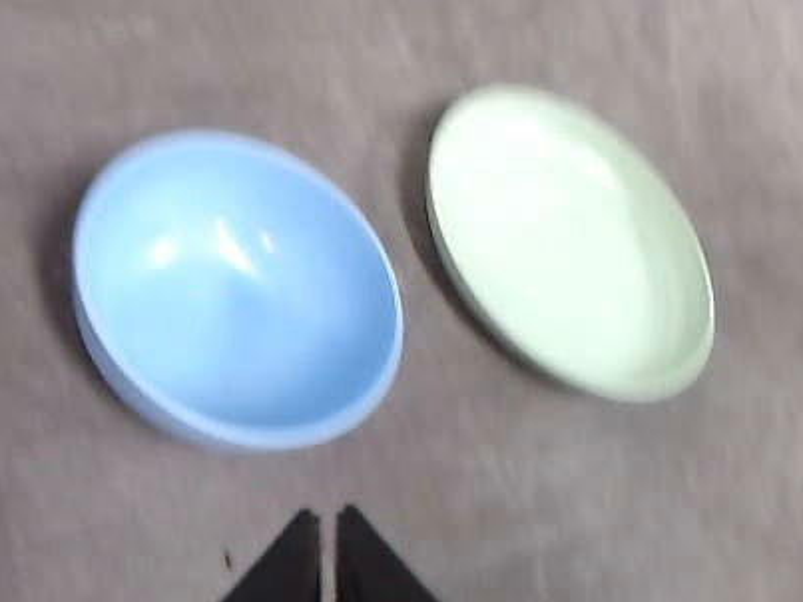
Cutting the print down the middle and keeping only the left piece, would you still have most of the blue bowl at (242, 311)?
yes
Which half of the picture would contain the green plate at (564, 238), right or left, after a flip that keeps the left and right edges where they are?
right
To tow the blue bowl at (242, 311) toward the nearer side edge of the picture, do you pull it left?
yes
